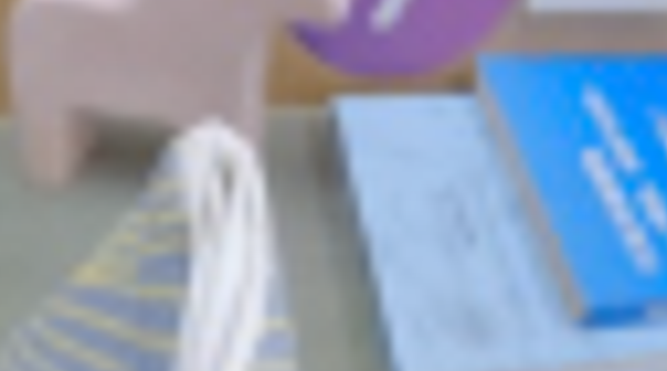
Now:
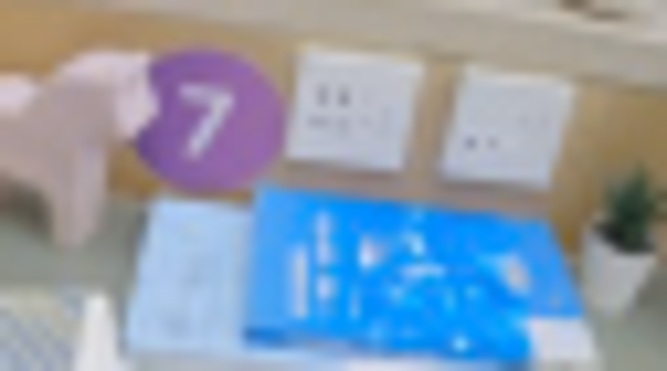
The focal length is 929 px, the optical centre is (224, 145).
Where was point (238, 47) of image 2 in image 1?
out of view
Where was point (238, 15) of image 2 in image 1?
out of view
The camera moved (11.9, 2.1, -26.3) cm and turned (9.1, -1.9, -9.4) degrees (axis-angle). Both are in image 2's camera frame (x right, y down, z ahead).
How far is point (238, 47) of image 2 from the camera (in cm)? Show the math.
Same point in image 1: out of view, so can't triangulate
Estimated depth ≈ 67.0 cm
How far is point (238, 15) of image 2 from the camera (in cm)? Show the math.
Same point in image 1: out of view, so can't triangulate
Estimated depth ≈ 66.0 cm
